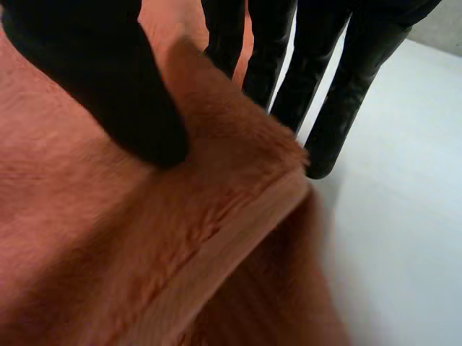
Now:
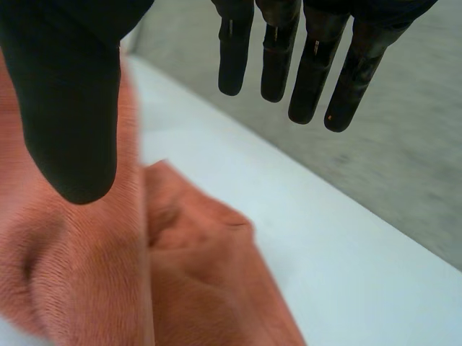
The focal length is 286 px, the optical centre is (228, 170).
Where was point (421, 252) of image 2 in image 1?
out of view
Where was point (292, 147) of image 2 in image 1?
out of view
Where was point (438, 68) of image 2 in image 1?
out of view
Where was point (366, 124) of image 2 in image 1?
out of view
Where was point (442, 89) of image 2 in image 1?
out of view
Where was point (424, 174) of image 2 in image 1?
out of view
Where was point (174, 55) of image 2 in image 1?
out of view
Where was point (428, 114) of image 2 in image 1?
out of view
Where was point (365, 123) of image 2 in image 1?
out of view
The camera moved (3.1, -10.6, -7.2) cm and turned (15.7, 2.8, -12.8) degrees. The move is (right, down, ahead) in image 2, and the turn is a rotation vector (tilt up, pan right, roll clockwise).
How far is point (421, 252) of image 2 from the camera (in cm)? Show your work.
In image 1: out of view, so can't triangulate
Depth ≈ 61.1 cm
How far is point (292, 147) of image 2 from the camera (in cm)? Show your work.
In image 1: out of view, so can't triangulate
Depth ≈ 75.8 cm
